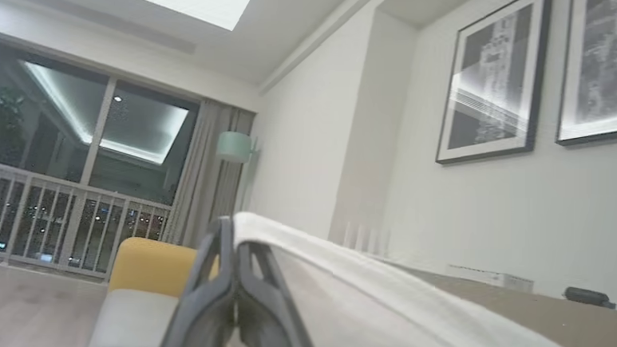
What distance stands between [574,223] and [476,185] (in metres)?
0.411

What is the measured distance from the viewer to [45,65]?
3.067 meters

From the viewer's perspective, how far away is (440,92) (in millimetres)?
2022

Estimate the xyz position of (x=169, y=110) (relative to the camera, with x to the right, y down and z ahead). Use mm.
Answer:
(-1305, -598, 3518)

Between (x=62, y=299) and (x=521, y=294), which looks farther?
(x=62, y=299)

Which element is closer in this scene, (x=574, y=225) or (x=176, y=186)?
(x=574, y=225)

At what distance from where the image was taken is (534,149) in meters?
1.539

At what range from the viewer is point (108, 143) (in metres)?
3.271

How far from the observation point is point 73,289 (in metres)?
2.619

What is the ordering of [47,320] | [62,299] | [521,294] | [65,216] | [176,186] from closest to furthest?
[521,294]
[47,320]
[62,299]
[65,216]
[176,186]

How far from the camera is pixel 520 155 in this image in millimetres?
1579

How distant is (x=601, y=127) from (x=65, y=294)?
2.976m

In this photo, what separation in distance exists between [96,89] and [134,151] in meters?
0.660

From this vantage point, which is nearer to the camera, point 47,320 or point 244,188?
point 47,320

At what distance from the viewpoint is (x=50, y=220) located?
292.4 cm

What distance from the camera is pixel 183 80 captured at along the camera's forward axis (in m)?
3.363

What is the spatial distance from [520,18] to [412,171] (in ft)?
2.490

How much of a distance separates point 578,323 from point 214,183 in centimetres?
291.6

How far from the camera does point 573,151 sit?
4.633ft

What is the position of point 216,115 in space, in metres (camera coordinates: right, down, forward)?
(-0.847, -0.541, 3.531)

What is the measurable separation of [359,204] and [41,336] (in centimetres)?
176.1

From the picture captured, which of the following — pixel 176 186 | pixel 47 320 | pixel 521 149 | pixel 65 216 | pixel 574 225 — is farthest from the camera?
pixel 176 186

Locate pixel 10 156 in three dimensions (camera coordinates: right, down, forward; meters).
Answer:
(-2.536, -0.141, 2.911)
